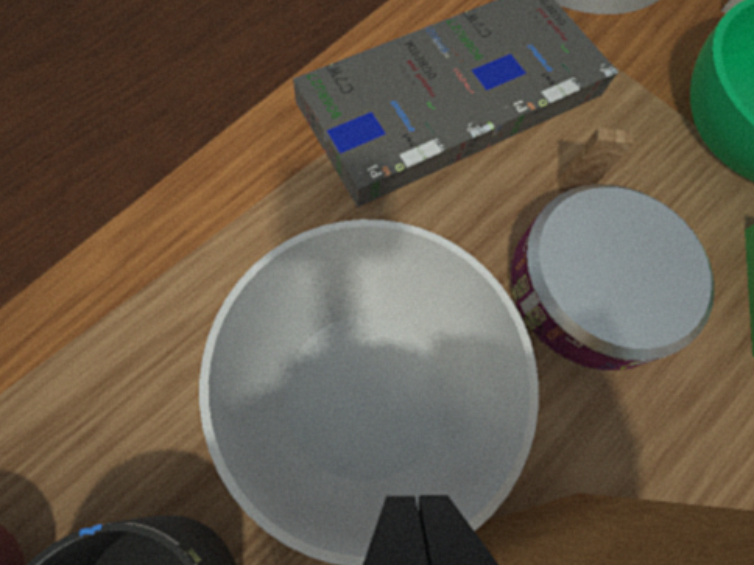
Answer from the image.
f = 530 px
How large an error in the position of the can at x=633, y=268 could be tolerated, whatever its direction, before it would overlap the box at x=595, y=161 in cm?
1.1

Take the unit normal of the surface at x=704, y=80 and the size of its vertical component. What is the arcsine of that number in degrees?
7

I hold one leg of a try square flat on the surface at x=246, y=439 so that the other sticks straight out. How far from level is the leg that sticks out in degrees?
20

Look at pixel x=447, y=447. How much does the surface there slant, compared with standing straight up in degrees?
39

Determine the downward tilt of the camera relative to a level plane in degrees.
71

